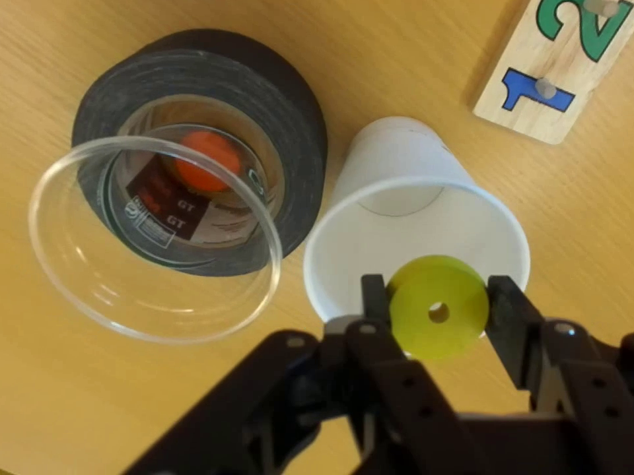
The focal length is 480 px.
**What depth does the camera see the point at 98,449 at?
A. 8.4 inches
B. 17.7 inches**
B

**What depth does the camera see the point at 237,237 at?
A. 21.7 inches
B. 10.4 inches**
B

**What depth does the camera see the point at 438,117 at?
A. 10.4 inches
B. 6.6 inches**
A

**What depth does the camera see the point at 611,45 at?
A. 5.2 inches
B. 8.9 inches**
B

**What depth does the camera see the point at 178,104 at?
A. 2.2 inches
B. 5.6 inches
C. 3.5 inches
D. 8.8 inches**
D

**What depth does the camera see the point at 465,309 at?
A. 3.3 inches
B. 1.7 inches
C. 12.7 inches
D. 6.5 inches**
D

